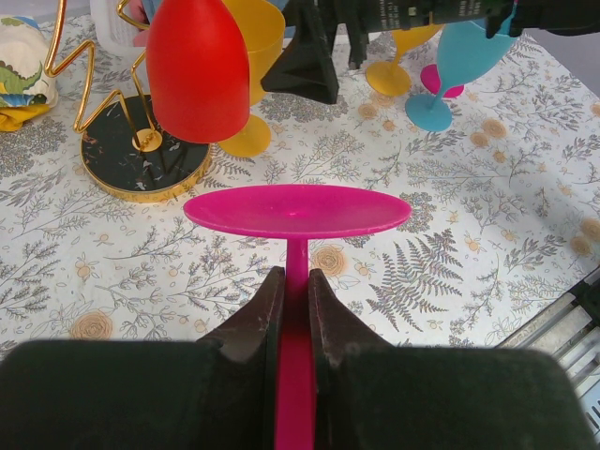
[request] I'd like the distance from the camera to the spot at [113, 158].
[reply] 429mm
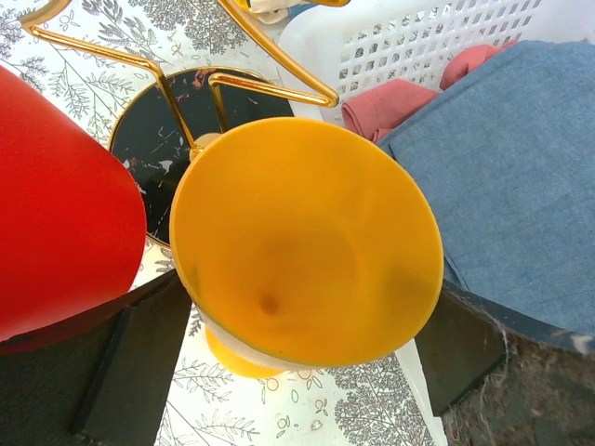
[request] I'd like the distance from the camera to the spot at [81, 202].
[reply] 91mm
